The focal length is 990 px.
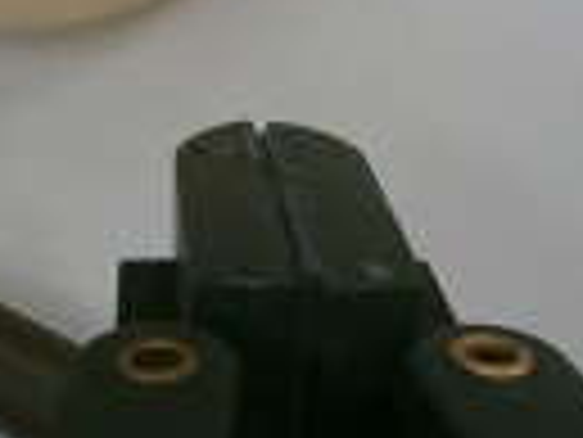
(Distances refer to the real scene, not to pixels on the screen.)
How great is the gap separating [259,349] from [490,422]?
0.072 ft

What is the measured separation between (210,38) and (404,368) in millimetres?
133

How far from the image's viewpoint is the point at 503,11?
20.7 cm

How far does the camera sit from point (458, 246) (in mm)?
186

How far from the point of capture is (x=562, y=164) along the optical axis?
0.194m

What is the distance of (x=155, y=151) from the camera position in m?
0.189

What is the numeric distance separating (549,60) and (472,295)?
0.053 m

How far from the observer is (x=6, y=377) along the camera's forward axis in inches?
6.18

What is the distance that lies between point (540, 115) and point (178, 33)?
0.073m

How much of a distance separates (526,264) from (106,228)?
0.078m

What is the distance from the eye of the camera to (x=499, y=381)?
2.98 inches

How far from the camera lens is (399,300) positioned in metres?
0.084

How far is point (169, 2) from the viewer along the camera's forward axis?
0.661ft

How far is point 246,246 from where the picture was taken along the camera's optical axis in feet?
0.290

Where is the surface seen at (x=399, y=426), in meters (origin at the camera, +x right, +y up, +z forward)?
(0.008, -0.016, 0.079)

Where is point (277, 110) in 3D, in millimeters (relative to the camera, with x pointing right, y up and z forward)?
(-3, 21, 194)

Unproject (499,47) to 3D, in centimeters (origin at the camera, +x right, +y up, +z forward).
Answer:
(4.1, 3.4, 20.3)
